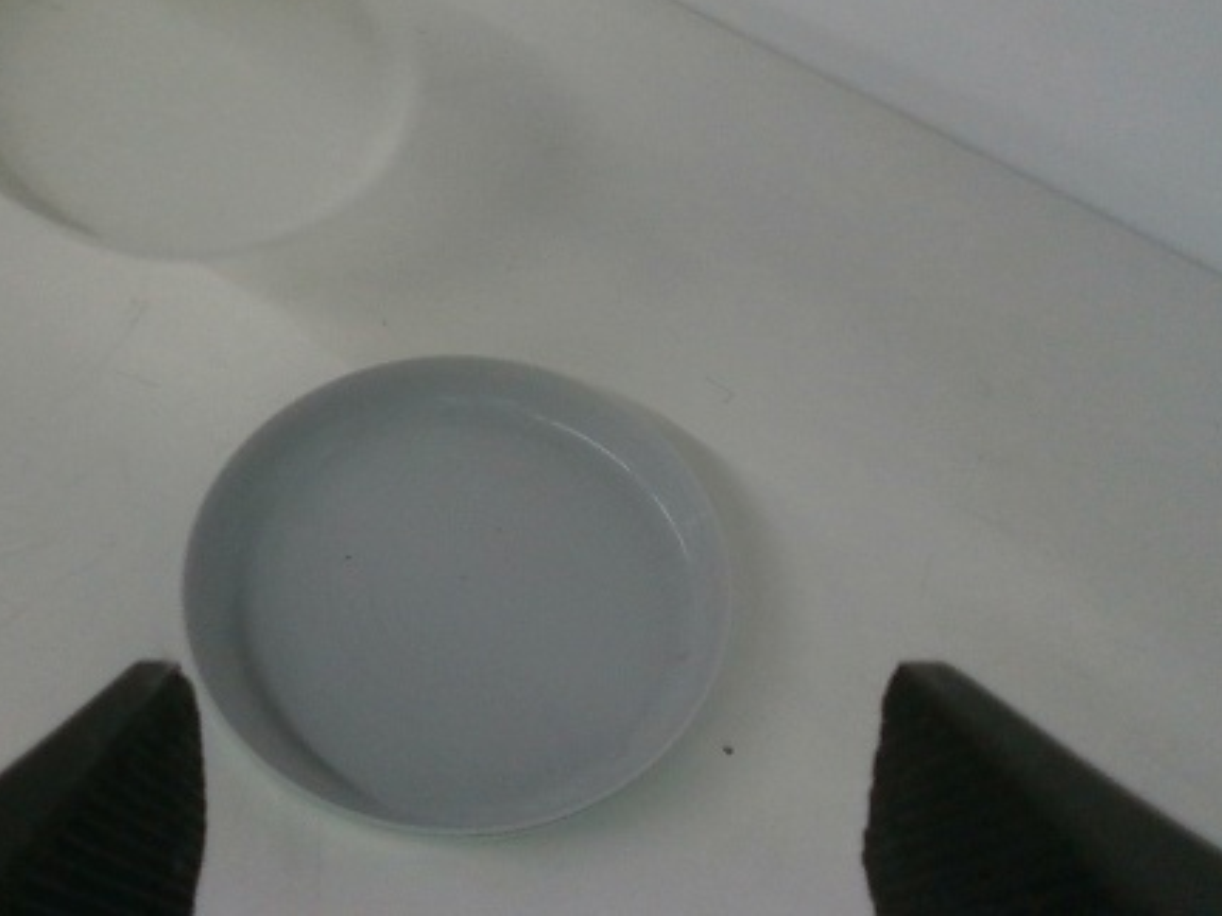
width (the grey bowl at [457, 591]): 0.183m
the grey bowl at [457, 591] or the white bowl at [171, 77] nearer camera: the grey bowl
